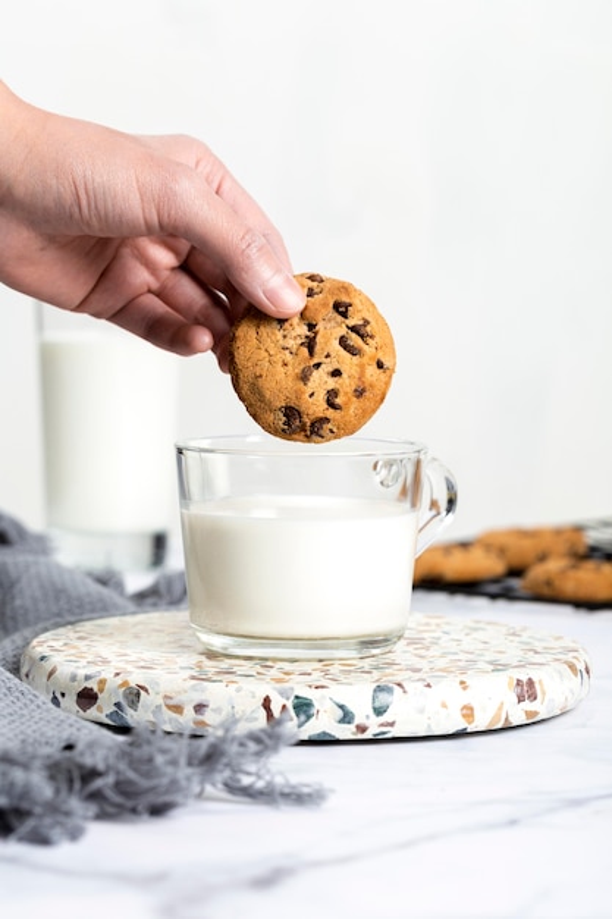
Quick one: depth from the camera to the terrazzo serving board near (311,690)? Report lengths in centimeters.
Its depth is about 65 cm.

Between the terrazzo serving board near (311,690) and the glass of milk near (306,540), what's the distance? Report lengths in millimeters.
It comes to 72 mm.

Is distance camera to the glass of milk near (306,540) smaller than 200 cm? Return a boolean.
True

